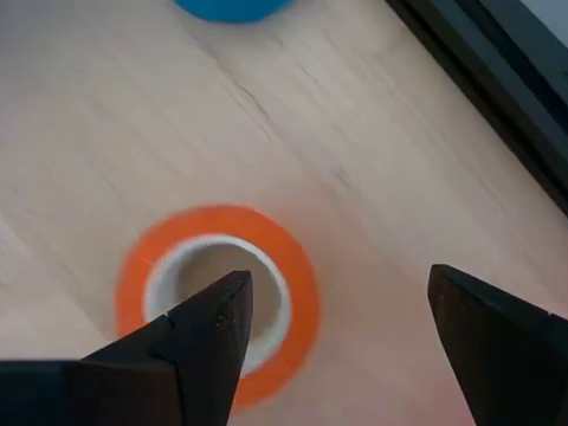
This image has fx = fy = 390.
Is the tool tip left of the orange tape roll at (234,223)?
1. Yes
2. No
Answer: 2.
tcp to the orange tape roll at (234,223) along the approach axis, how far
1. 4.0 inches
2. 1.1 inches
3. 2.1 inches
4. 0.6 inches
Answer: 2.
